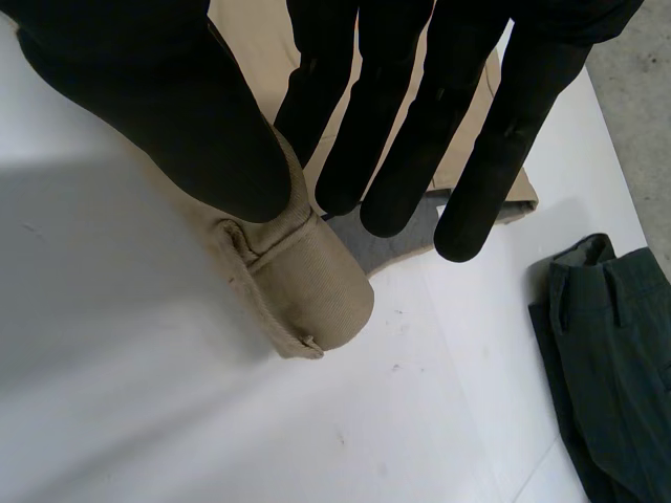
the camera and pixel (448,296) less than 20 cm apart? Yes or no?
no
Relative to pixel (444,342), how far back does pixel (564,101) sit?
25.3 cm
Which has the larger distance to the camera, pixel (33,247) or pixel (246,472)?
pixel (246,472)
Is the camera closer to pixel (53,346) than to pixel (323,437)? Yes or no?
yes
How much is the distance from pixel (33,247) to pixel (246,472)?
12.8 cm
